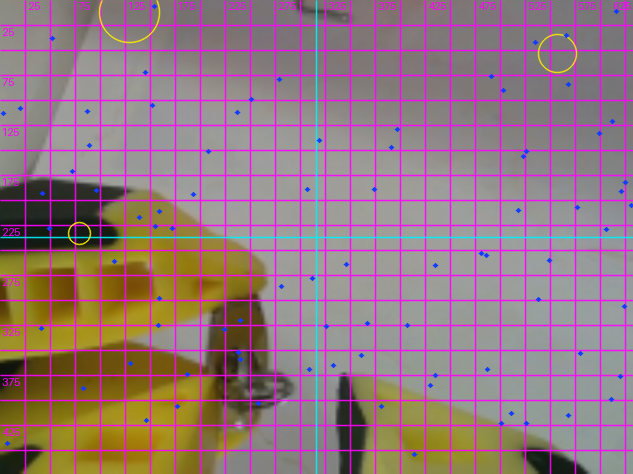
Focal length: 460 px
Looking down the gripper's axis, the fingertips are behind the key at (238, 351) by 0.7 centimeters.
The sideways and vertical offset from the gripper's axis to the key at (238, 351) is 0.9 centimeters left and 0.6 centimeters up.
